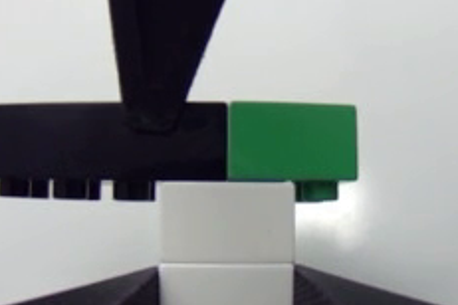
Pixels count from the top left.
**Question:** Starting at the black brick at pixel x=102, y=147 in the picture, which direction, left or right, leads horizontally to the white brick at pixel x=227, y=238?
**Answer:** Right.

**Question:** If the black brick at pixel x=102, y=147 is nudged a bit to the right in the camera view, does the horizontal gap between it and the white brick at pixel x=227, y=238 shrink?
**Answer:** Yes.

